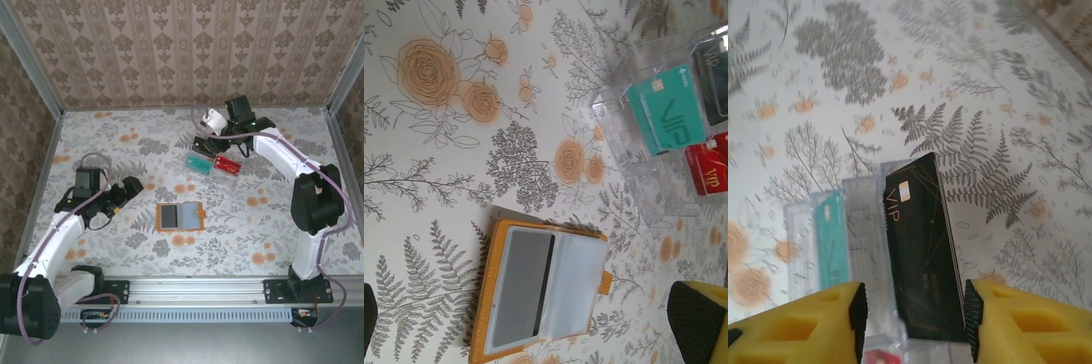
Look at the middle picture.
How far are the gripper fingertips from the teal-green card @ column 663, row 117 (centimetres)? -> 26.9
The red card @ column 723, row 162 — how far ahead of the fingertips along the approach axis (centimetres)? -> 24.1
How far must the arm move sideways so the gripper is aligned with the red card @ column 723, row 162 (centimetres)? Positive means right. -> 22.8
